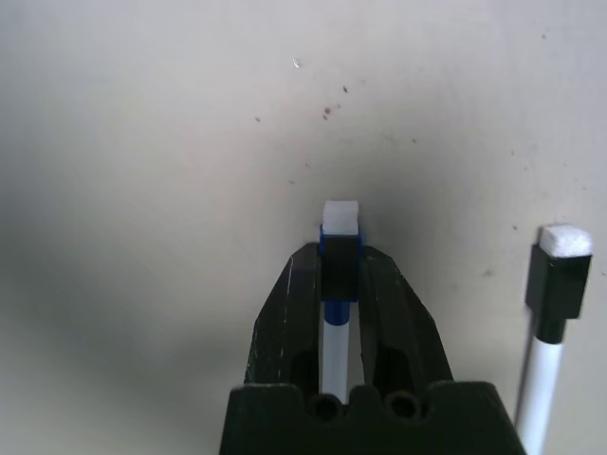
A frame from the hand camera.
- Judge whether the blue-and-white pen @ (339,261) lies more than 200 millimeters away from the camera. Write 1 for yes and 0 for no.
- 0
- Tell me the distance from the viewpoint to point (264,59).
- about 100 millimeters
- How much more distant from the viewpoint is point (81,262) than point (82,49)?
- about 24 millimeters
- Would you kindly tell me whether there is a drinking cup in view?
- No, there is no drinking cup in view.
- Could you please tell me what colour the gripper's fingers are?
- The gripper's fingers are black.
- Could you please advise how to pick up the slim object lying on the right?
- Please grip it gently around its slim shaft, keeping the fingers clear of the soft-looking tip.
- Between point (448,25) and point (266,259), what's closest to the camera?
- point (448,25)
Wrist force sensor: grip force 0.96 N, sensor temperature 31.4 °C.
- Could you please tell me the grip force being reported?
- It is 0.96 N.
